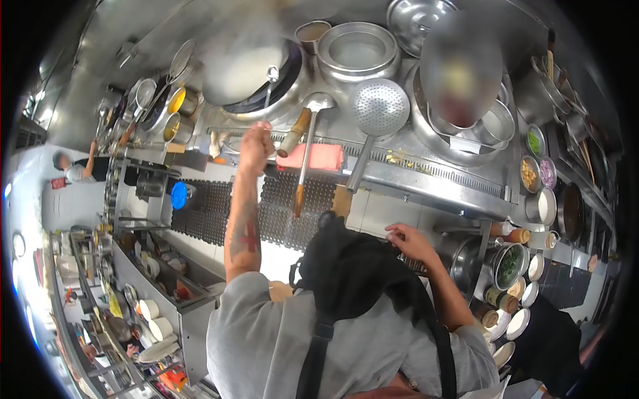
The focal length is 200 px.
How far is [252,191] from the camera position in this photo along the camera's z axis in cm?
43.8

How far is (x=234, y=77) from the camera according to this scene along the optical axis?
0.65 metres

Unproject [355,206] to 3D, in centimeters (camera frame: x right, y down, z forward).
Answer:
(27.1, 0.1, 147.4)

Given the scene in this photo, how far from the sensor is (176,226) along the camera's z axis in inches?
74.44

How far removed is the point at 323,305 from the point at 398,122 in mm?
683

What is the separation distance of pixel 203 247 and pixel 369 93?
6.018ft

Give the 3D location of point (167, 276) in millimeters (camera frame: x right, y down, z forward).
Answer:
(-1251, 580, 1276)

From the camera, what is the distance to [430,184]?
66.1 cm

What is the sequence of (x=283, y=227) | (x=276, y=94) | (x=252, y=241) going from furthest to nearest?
(x=283, y=227), (x=276, y=94), (x=252, y=241)

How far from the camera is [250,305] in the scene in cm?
23.3

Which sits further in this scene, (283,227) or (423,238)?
(283,227)

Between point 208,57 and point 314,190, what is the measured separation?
1161 mm

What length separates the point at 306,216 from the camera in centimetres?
151.2

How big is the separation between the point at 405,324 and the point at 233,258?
14.08 inches

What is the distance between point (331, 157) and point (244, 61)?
1.855 ft

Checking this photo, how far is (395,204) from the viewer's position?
4.638 feet

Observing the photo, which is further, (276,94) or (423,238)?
(276,94)

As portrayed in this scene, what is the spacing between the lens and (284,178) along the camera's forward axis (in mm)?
1559

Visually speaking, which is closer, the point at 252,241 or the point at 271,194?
the point at 252,241

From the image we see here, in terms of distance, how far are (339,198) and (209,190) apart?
50.77 inches

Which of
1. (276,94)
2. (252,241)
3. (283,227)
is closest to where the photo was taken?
(252,241)

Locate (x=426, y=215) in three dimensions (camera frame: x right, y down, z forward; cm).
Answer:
(80.5, 6.6, 137.0)

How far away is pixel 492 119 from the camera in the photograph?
0.64 m
